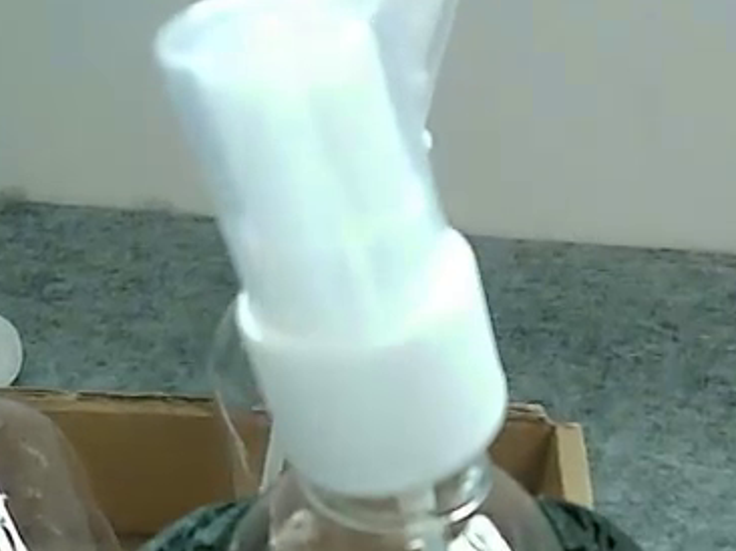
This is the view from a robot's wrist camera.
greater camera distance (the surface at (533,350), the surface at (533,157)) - the surface at (533,157)
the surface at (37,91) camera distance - 381mm
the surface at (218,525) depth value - 111mm
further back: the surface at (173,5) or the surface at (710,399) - the surface at (173,5)
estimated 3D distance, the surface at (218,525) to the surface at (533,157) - 260mm
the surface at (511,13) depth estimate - 323mm
